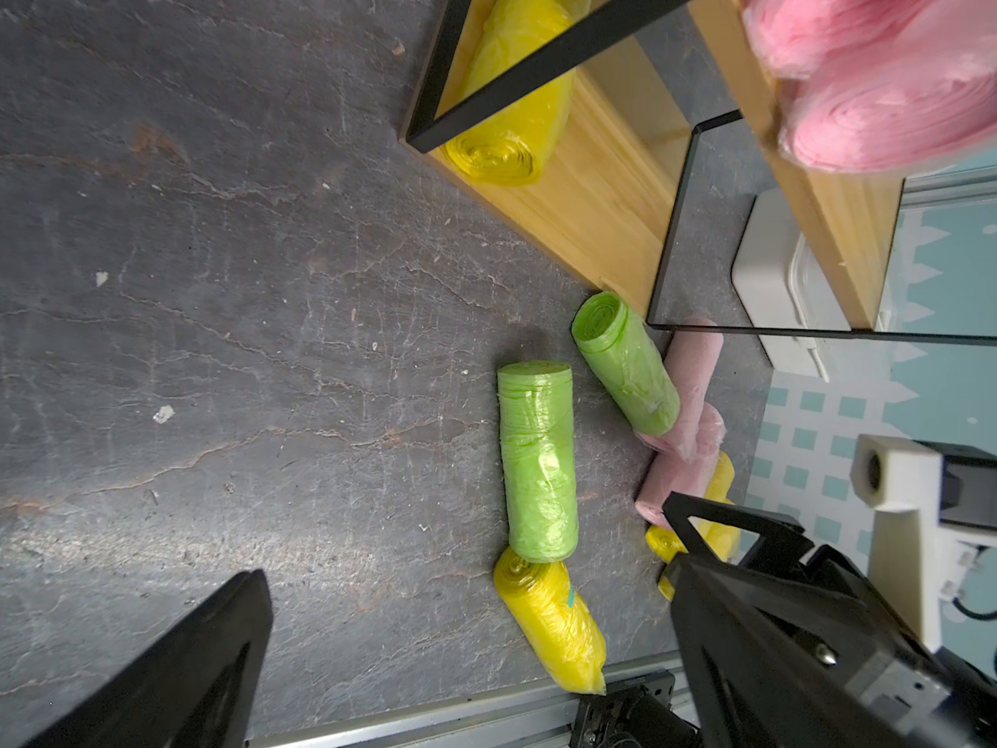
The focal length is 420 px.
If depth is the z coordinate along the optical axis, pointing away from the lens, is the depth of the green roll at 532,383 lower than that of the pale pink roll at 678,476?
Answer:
yes
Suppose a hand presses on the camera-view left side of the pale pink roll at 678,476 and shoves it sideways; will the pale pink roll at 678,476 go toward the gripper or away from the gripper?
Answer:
away from the gripper
